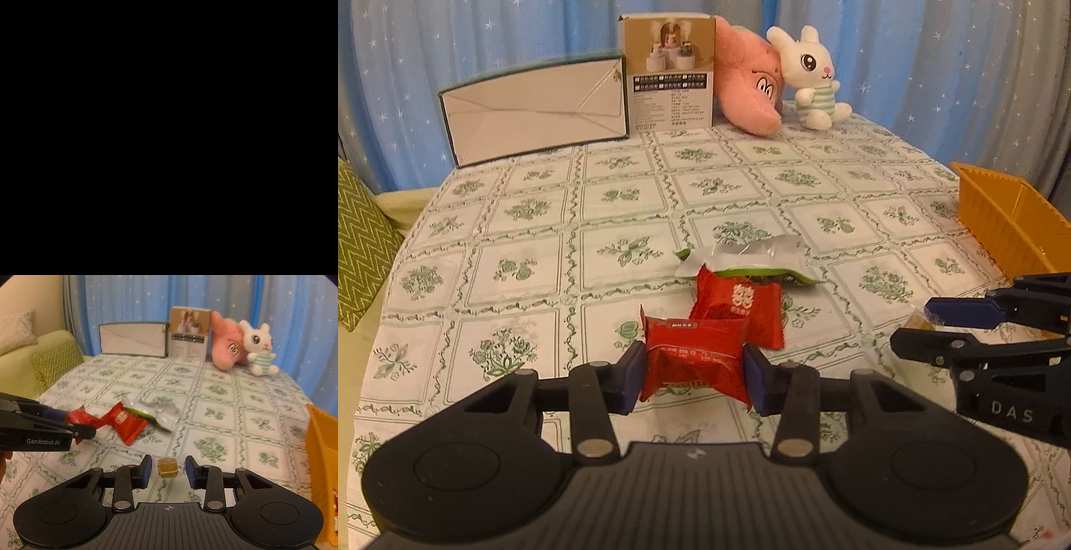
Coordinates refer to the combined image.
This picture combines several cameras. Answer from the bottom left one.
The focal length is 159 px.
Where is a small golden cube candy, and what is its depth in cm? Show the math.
Position in the image: (168, 466)
Edges: (165, 457), (170, 478)
Span in pixels = √((170 − 165)² + (478 − 457)²) = 22 px
Actual span ≈ 1.9 cm
Distance = focal length × actual span ÷ span in pixels = 159 × 1.9 ÷ 22 = 13.7 cm
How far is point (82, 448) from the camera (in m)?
0.218
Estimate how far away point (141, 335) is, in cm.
48.0
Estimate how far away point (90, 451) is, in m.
0.215
